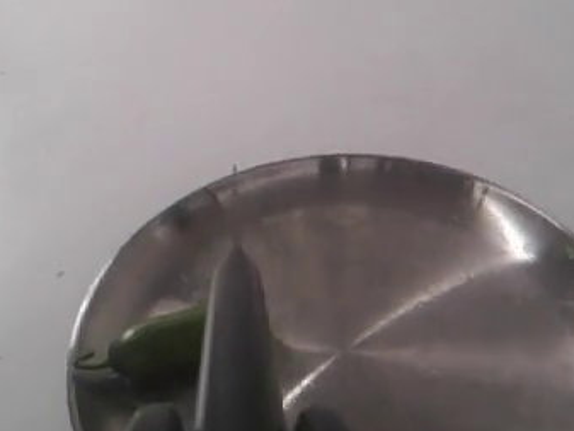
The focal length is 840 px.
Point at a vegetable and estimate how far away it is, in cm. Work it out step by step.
Location: (157, 351)
Endpoints: (136, 326), (152, 381)
Size in pixels = sqrt((152 - 136)^2 + (381 - 326)^2) = 57 px
Real size ≈ 2.7 cm
Distance from the camera = focal length * real size / size in pixels = 840 * 2.7 / 57 = 39.8 cm
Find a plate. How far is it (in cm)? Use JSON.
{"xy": [441, 314], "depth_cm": 40.1}
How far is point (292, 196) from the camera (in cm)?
45.2
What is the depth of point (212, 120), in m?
0.544
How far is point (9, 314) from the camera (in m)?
0.443
